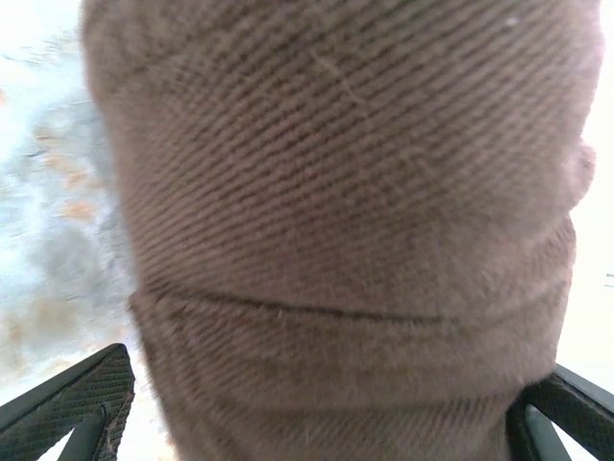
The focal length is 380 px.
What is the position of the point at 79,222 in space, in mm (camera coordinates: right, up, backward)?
(-63, 3, -104)

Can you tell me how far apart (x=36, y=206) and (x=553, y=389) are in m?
0.13

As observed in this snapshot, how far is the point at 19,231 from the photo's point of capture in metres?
0.10

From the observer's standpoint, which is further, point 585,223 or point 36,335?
point 585,223

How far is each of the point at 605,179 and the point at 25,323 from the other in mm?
649

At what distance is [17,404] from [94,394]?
0.02 meters

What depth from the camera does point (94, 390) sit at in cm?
7.9

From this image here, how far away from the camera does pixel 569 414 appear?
0.223ft

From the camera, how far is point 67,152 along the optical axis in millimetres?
100

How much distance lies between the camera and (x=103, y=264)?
10.9 centimetres

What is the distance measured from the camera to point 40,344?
10.1cm

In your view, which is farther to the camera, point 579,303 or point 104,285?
point 579,303

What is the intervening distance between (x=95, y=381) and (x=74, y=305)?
0.03 meters

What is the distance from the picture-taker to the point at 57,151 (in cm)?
9.9

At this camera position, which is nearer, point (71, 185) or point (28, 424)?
point (28, 424)

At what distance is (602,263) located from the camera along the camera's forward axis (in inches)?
23.51

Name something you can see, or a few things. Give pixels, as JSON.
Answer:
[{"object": "pants", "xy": [344, 221]}]

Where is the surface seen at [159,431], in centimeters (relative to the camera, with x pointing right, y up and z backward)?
(-5.0, -6.7, -12.7)
